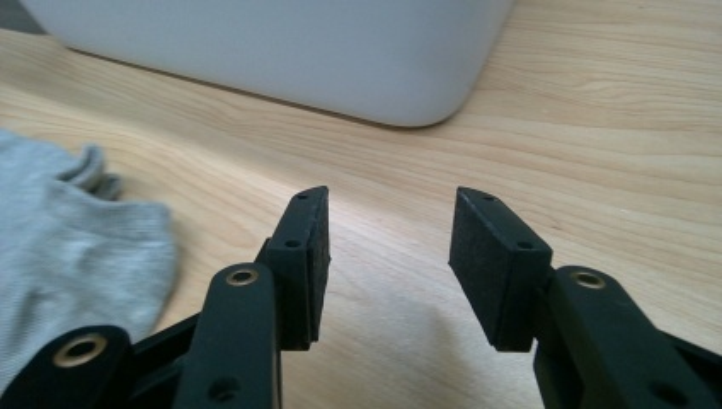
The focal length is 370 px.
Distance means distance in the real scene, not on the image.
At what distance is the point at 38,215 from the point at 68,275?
31 millimetres

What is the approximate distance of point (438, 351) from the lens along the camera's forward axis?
0.374 ft

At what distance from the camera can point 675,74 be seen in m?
0.190

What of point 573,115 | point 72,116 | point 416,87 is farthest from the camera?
point 72,116

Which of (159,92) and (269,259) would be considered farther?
(159,92)

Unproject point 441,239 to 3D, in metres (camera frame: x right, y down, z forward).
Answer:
(0.030, 0.013, 0.138)

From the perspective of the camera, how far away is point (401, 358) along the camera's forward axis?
11.4 centimetres

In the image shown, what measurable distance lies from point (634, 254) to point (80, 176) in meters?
0.212

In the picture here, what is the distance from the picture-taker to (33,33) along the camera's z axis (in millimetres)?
276

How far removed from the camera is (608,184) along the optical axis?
14.7 cm

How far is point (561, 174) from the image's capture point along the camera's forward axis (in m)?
0.153

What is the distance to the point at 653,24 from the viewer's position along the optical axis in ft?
0.727

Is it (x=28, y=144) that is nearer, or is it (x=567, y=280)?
(x=567, y=280)

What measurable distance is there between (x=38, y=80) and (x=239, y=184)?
180mm

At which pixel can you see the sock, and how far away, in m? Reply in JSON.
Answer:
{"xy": [72, 234], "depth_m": 0.142}

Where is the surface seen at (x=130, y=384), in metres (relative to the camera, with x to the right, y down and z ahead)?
(-0.035, 0.027, 0.055)

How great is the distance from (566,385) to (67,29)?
313 mm

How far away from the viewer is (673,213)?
0.449 feet
